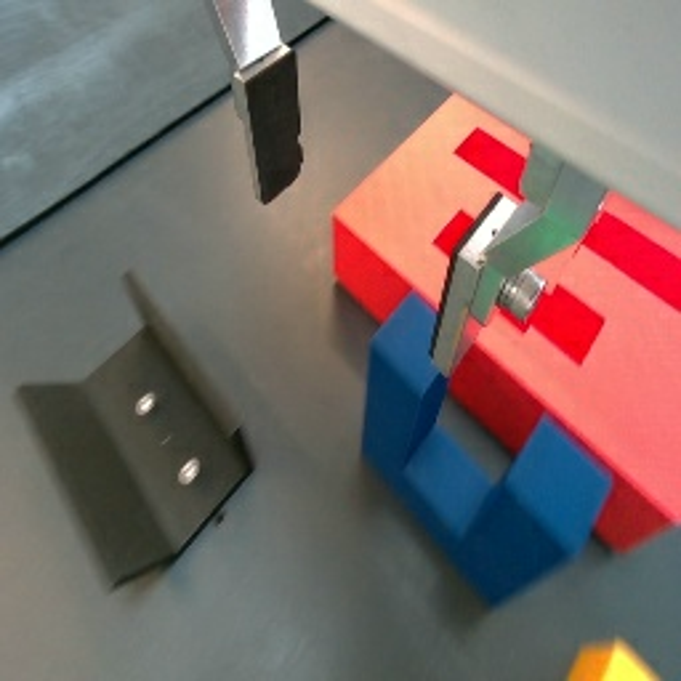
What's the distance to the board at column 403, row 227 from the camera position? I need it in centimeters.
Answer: 27.8
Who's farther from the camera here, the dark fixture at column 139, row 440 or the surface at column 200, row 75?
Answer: surface at column 200, row 75
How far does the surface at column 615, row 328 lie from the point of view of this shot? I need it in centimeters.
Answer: 24.1
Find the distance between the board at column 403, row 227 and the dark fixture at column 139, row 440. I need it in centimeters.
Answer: 20.2
